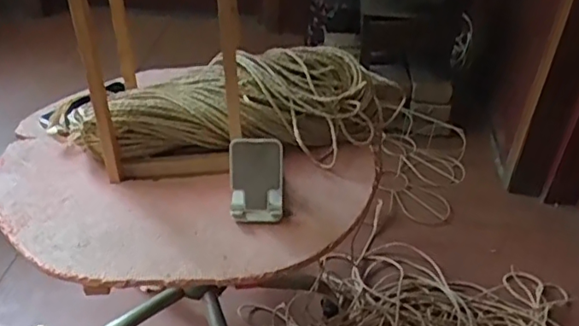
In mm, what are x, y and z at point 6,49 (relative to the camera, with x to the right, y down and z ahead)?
(-826, -333, 1668)

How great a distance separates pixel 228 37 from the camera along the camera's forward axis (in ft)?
2.220

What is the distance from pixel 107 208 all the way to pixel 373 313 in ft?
1.830

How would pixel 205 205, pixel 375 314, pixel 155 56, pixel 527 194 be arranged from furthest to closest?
pixel 155 56 > pixel 527 194 > pixel 375 314 > pixel 205 205

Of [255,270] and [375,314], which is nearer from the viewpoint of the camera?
[255,270]

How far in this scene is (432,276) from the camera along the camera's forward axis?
117.3 centimetres

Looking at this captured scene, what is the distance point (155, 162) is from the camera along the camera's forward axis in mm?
794

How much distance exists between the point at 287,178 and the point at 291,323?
400 mm

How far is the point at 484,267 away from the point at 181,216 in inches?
30.87

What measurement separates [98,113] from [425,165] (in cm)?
79.0

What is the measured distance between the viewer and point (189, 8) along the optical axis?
1398mm

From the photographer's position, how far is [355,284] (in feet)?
3.674

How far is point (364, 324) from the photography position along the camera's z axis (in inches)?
41.75

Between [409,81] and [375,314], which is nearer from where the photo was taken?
[375,314]

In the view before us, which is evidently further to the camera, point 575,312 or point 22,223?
point 575,312

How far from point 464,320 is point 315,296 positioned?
285 millimetres

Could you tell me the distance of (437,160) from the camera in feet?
4.396

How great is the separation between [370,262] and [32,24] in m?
1.152

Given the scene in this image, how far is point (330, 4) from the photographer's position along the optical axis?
1541 millimetres

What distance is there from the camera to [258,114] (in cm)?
79.6

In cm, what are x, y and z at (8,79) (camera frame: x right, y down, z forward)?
(-83.8, -24.9, 170.9)

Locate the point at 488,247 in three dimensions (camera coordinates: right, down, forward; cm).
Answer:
(42.6, 18.2, 122.7)

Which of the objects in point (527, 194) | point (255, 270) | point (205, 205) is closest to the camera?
point (255, 270)
